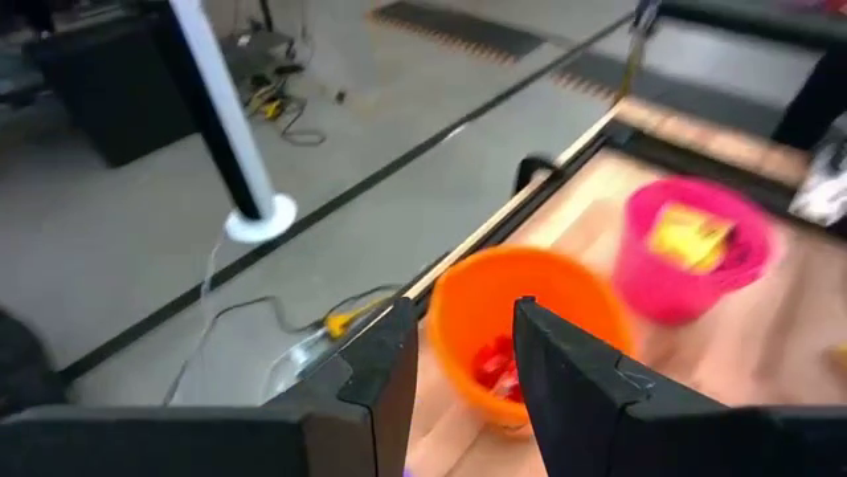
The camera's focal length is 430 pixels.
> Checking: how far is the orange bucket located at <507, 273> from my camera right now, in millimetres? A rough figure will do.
The distance between the camera and the orange bucket located at <507, 273> comes out to 426mm.
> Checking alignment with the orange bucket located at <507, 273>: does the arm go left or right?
The orange bucket located at <507, 273> is positioned to the gripper's right.
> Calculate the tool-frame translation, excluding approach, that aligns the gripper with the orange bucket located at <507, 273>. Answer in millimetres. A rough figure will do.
To line the gripper up with the orange bucket located at <507, 273> in its own frame, it should move 68mm right and 119mm down.
